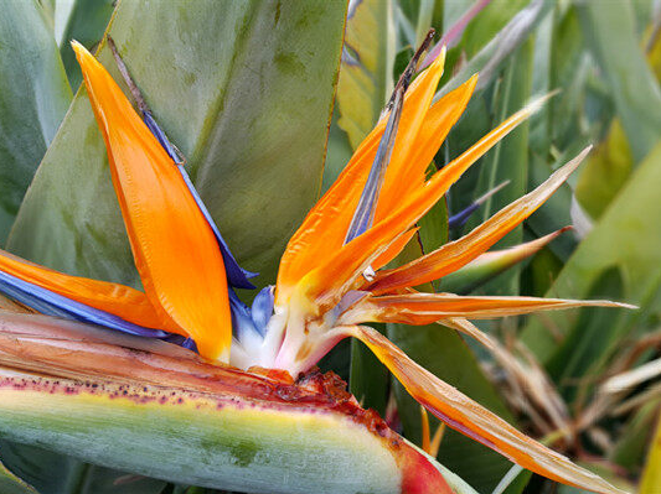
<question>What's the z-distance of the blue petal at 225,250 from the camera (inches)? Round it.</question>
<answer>13 inches</answer>
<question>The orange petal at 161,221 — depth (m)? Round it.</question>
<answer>0.32 metres</answer>
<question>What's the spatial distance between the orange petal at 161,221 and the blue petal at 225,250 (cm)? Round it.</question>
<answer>2 centimetres</answer>
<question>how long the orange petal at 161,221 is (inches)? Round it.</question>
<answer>4 inches</answer>
